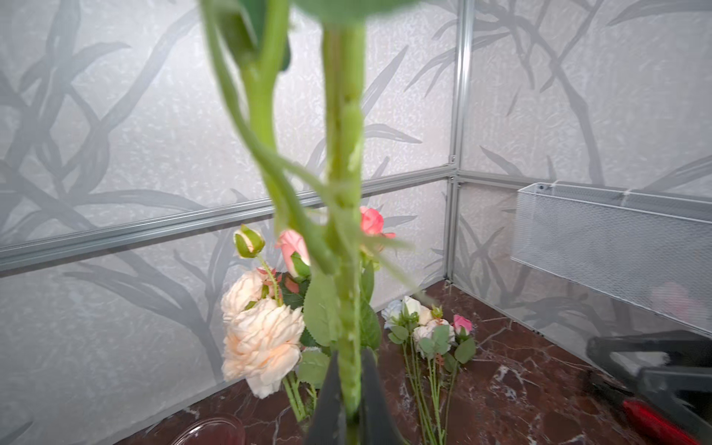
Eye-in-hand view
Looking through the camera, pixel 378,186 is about 714 mm away.
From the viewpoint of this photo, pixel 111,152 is 428 mm away.
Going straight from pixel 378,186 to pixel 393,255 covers 246 mm.
